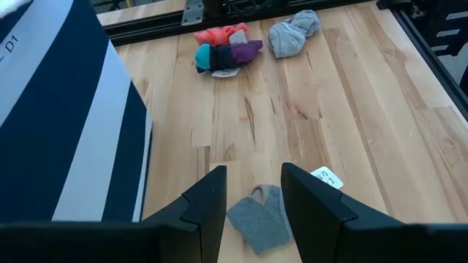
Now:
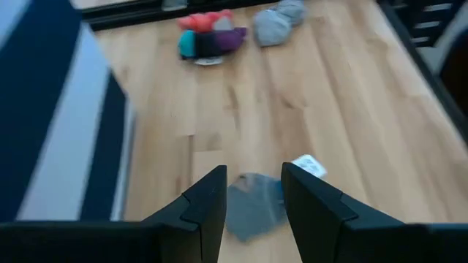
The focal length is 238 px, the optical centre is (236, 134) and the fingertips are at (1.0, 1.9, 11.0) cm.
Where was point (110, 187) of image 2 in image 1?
[130, 195]
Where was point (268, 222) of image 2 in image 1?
[284, 234]
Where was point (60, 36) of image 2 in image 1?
[88, 53]
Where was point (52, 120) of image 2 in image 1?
[82, 130]
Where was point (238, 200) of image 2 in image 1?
[254, 212]
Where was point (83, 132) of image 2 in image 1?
[107, 142]
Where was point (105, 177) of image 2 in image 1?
[126, 186]
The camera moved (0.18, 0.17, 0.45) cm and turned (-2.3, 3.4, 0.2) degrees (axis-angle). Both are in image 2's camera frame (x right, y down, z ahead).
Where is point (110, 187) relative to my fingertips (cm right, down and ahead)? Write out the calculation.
Same point in image 1: (130, 195)
Lens distortion: small
With the camera's turn undone = (130, 195) rotated by (2.3, -3.4, -0.2) degrees = (114, 187)
Shift in x = 114 − 110 = 4 px, too small to triangulate
Depth ≈ 30.7 cm
Right of the camera ≈ -16.4 cm
Down from the camera ≈ 7.0 cm
From the fingertips = (right, down, depth) − fingertips = (-16.4, 7.0, 30.7) − (1.0, 1.9, 11.0) = (-17.4, 5.1, 19.7) cm
Is that point where the fingertips would close? no
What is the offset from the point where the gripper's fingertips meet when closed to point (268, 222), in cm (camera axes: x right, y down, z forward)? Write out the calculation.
Same point in image 1: (284, 234)
Lens distortion: small
With the camera's turn undone = (284, 234) rotated by (2.3, -3.4, -0.2) degrees = (269, 222)
Shift in x = 269 − 268 = 1 px, too small to triangulate
Depth ≈ 29.8 cm
Right of the camera = (x − centre x) × depth / focal length = (268 − 236) × 29.8 / 238 = 4.0 cm
Down from the camera = (y − centre y) × depth / focal length = (222 − 134) × 29.8 / 238 = 11.0 cm
From the fingertips = (right, down, depth) − fingertips = (4.0, 11.0, 29.8) − (1.0, 1.9, 11.0) = (3.0, 9.1, 18.8) cm
Is that point where the fingertips would close? no
